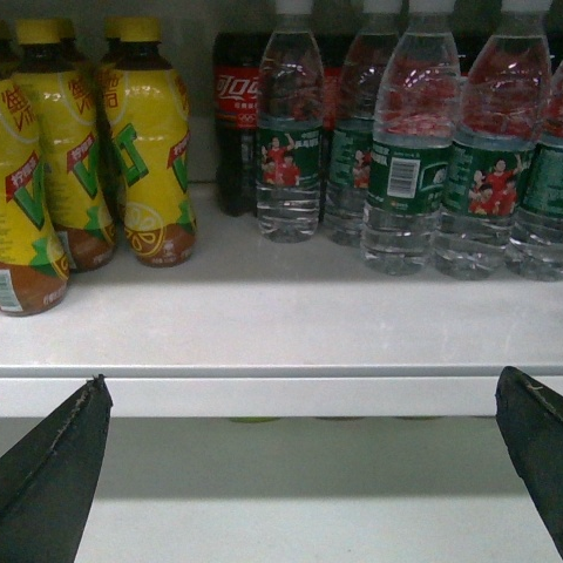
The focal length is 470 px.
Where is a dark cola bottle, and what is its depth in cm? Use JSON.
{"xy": [235, 130], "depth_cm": 49.0}
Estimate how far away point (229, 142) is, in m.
0.50
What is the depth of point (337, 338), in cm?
34.8
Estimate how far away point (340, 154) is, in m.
0.44
